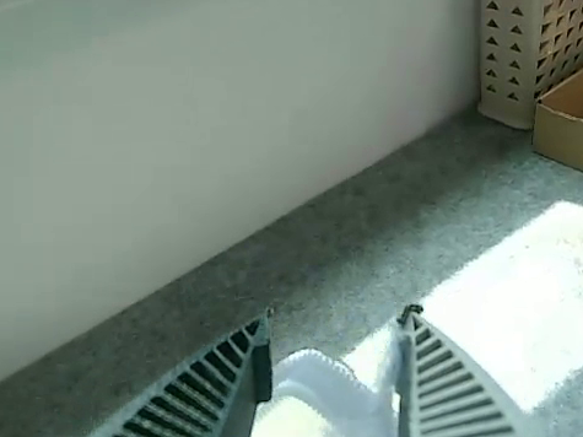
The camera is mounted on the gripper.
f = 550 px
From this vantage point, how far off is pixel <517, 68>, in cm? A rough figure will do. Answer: The camera is 47 cm from pixel <517, 68>.
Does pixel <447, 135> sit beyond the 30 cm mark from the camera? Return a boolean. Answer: true
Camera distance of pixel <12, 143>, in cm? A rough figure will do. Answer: Its depth is about 33 cm.
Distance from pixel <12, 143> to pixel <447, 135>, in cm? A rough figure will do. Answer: I'd say 34 cm.
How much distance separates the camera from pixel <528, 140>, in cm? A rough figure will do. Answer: Close to 47 cm.
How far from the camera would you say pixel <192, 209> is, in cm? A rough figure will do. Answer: Roughly 44 cm from the viewpoint.
